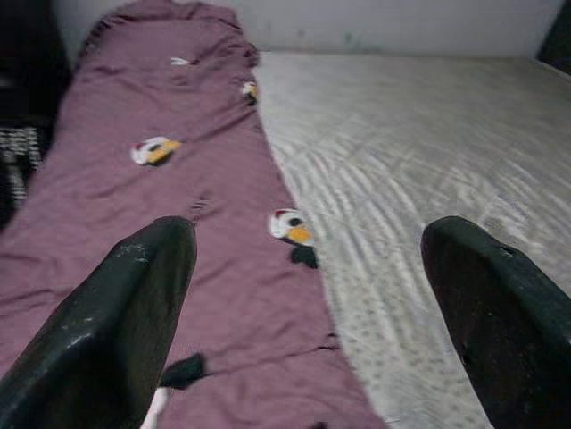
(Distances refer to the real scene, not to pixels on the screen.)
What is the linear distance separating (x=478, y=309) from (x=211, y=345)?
371mm

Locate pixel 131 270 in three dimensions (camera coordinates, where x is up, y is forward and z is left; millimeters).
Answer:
(-11, 68, 29)

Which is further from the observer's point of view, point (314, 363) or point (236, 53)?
point (236, 53)

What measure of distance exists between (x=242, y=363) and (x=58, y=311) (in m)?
0.355

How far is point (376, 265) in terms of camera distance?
54.5 cm

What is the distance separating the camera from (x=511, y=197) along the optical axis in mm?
715

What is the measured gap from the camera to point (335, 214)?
630 mm

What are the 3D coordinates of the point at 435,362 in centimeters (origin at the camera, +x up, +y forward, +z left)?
(-18.0, 43.3, -18.0)

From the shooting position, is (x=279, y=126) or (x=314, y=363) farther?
(x=279, y=126)

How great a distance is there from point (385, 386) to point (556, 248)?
42.3 cm

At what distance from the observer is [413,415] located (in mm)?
385

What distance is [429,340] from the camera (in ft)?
1.494

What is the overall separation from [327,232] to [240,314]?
218 mm

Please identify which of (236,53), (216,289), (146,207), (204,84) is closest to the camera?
(216,289)

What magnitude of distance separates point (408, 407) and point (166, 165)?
1.746 feet

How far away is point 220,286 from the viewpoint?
0.464 meters

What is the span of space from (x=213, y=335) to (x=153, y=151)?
416 millimetres

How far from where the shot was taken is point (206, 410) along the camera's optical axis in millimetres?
346

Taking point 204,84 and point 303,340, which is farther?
point 204,84

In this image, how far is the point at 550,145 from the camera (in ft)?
2.976

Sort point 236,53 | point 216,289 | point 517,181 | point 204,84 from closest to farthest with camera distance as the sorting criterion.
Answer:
point 216,289
point 517,181
point 204,84
point 236,53

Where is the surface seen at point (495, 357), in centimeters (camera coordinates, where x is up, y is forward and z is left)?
(-2.8, 6.8, -4.0)

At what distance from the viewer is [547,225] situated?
65.4cm
